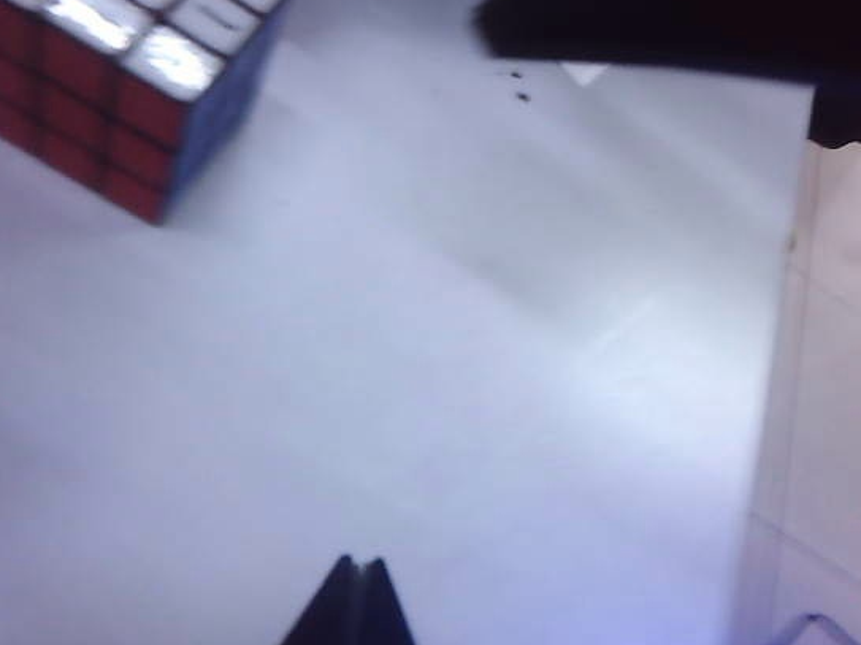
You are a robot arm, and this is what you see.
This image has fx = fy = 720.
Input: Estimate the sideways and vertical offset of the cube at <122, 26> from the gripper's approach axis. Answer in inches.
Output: 2.4 to the left; 2.0 up
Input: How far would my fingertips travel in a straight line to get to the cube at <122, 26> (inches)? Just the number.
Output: 5.3
